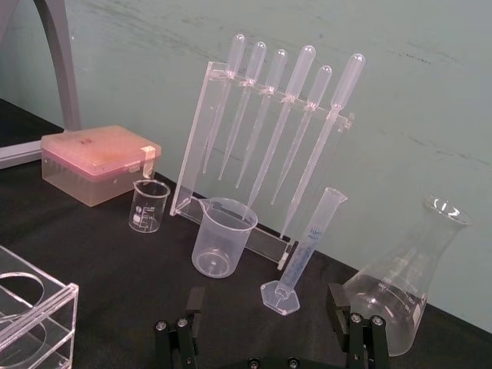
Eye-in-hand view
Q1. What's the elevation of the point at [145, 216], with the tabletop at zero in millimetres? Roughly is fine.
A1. 23 millimeters

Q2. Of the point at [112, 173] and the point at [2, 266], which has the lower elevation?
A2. the point at [112, 173]

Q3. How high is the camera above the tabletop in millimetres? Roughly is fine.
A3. 220 millimeters

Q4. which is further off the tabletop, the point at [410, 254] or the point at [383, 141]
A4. the point at [383, 141]

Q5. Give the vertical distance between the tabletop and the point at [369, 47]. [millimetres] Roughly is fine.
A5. 280 millimeters

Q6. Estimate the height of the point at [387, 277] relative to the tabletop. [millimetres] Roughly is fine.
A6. 70 millimeters

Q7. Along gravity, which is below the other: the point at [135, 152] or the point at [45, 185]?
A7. the point at [45, 185]

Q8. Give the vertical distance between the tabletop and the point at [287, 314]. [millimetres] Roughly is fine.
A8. 0 millimeters

